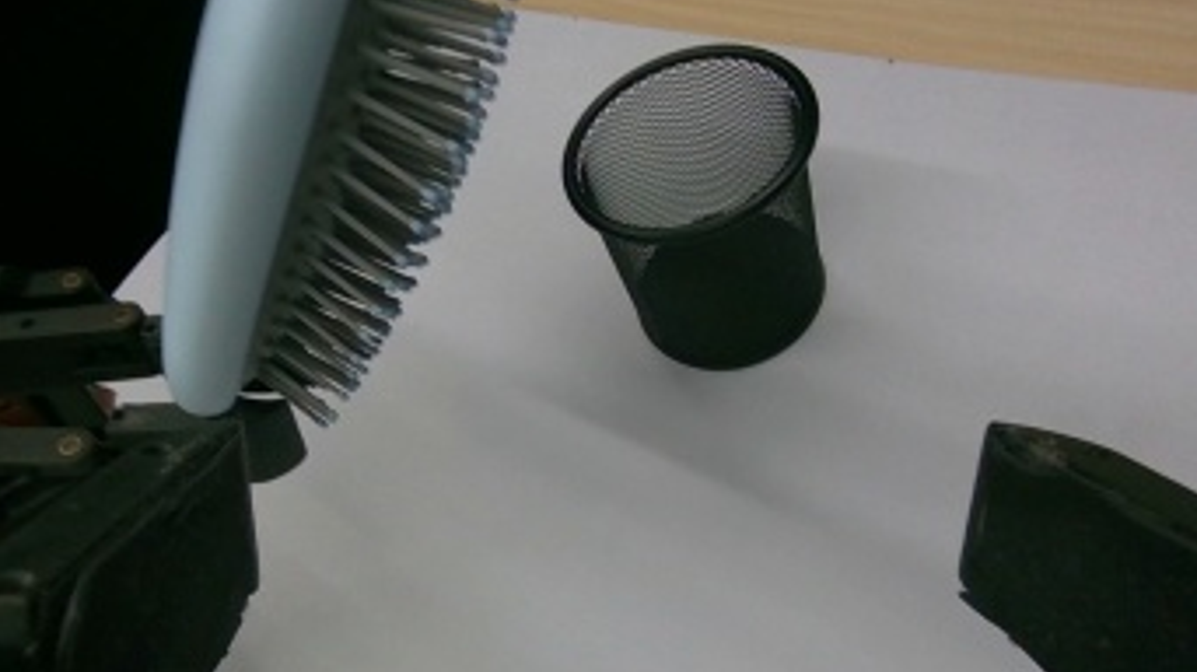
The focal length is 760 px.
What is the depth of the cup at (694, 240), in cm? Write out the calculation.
True size ≈ 12.4 cm
Endpoints: (687, 51), (700, 365)
Apparent size = √((700 - 687)² + (365 - 51)²) = 314 px
Distance from the camera = focal length · true size / apparent size = 760 · 12.4 / 314 = 30.0 cm
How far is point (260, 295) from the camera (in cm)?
12.7
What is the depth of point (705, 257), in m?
0.260
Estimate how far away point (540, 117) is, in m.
0.449
